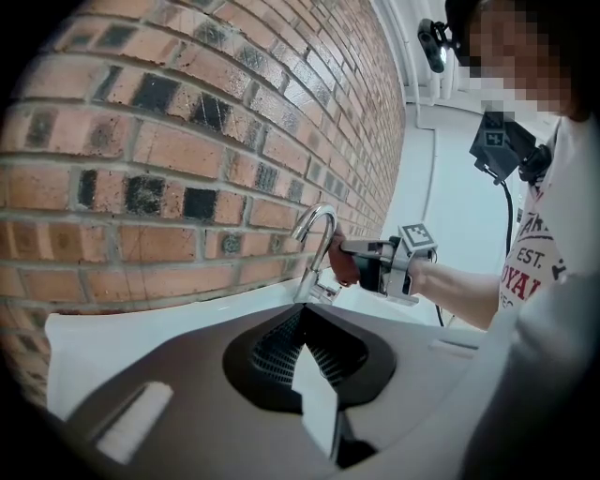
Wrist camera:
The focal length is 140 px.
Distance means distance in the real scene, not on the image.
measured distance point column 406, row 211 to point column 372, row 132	110.7 centimeters
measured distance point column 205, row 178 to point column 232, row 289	20.4 centimeters
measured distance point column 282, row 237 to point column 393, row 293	24.8 centimeters
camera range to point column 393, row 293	21.2 centimeters
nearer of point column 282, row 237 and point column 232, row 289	Point column 232, row 289
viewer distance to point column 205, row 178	16.2 centimeters
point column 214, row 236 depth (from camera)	19.9 centimeters
